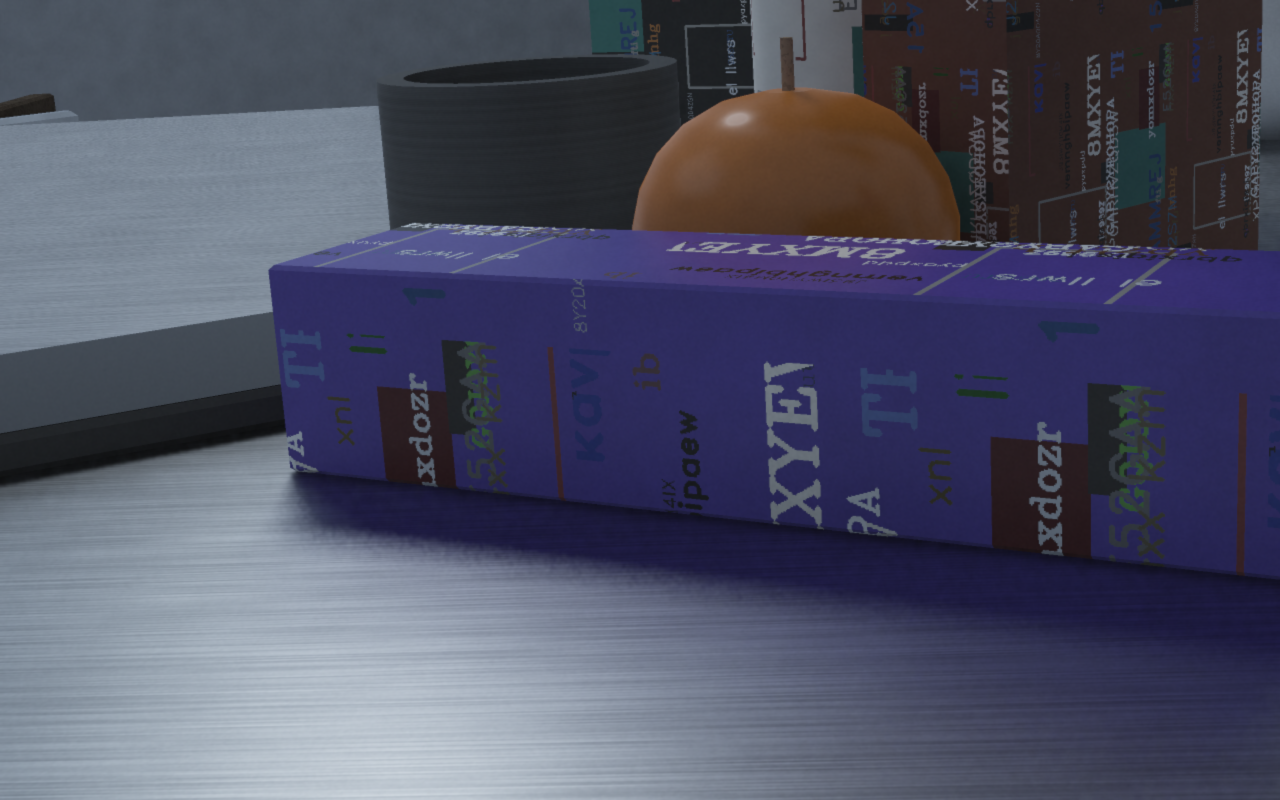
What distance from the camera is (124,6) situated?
141.37 inches

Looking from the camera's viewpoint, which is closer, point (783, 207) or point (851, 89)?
point (783, 207)

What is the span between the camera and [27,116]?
189.3cm

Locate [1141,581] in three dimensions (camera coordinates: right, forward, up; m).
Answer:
(0.071, 0.279, -0.026)

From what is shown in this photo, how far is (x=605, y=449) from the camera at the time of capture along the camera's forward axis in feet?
1.066

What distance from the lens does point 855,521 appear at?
30.6 cm

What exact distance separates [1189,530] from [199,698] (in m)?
0.140

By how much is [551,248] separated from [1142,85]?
0.468 ft

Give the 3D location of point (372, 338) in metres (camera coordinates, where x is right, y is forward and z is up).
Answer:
(-0.047, 0.343, 0.011)

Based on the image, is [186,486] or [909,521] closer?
[909,521]

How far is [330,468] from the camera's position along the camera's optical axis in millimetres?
355

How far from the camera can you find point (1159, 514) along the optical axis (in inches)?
11.08

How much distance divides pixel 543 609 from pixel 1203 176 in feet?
0.719

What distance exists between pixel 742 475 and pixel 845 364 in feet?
0.088

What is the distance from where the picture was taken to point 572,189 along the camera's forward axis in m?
0.567

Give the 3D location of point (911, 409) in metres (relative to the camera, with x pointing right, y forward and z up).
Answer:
(0.041, 0.296, -0.001)

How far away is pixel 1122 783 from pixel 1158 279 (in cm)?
9.8

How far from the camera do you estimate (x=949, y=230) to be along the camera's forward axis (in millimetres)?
374

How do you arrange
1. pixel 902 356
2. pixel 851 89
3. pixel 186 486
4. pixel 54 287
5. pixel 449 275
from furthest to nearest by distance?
pixel 54 287
pixel 851 89
pixel 186 486
pixel 449 275
pixel 902 356

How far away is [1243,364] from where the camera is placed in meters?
0.270

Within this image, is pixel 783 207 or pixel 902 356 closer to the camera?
pixel 902 356

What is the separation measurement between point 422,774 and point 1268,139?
0.542 metres

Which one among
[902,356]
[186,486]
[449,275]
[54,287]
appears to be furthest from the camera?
[54,287]
